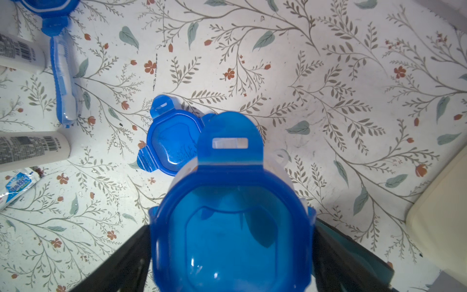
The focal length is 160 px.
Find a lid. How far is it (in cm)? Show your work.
Pixel: (175, 128)
Edges: (159, 169), (182, 110)
Apparent span = sqrt((182 - 159)^2 + (169 - 110)^2) = 63 px
Real span: about 8.3 cm
Distance = focal length * real span / apparent span = 160 * 8.3 / 63 = 21.1 cm
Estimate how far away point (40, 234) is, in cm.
25.0
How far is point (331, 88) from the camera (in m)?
0.218
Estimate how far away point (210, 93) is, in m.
0.224
